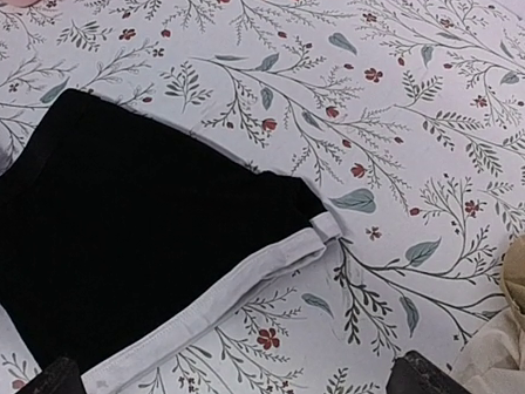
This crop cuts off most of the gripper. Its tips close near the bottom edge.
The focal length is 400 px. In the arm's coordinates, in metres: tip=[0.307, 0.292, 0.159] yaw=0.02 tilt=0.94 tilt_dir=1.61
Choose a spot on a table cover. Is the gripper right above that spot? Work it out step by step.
Table cover: pixel (332, 62)
Going straight down, the gripper lands at: (245, 378)
Offset right in the image ≈ 0.086 m
Offset up in the image ≈ 0.249 m
Image right, in the arm's axes = (cos(yaw), sin(yaw)) = (cos(0.02), sin(0.02)) = (1.000, 0.020)
Image up, in the arm's axes = (-sin(yaw), cos(yaw)) = (-0.020, 1.000)
Move = offset right × image right + offset up × image up = 0.086 × (1.000, 0.020) + 0.249 × (-0.020, 1.000) = (0.081, 0.251) m
New position = tip + move = (0.307, 0.292) + (0.081, 0.251) = (0.388, 0.543) m
Length of the move = √(0.081² + 0.251²) = 0.264 m
Lined up (within 0.02 m)? 0.264 ≥ 0.02, so no
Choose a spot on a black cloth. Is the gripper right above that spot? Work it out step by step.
Black cloth: pixel (116, 219)
Going straight down, the gripper lands at: (245, 378)
Offset right in the image ≈ -0.086 m
Offset up in the image ≈ 0.105 m
Image right, in the arm's axes = (cos(yaw), sin(yaw)) = (cos(0.02), sin(0.02)) = (1.000, 0.020)
Image up, in the arm's axes = (-sin(yaw), cos(yaw)) = (-0.020, 1.000)
Move = offset right × image right + offset up × image up = -0.086 × (1.000, 0.020) + 0.105 × (-0.020, 1.000) = (-0.088, 0.103) m
New position = tip + move = (0.307, 0.292) + (-0.088, 0.103) = (0.219, 0.395) m
Length of the move = √((-0.088)² + 0.103²) = 0.135 m
Lined up (within 0.02 m)? 0.135 ≥ 0.02, so no
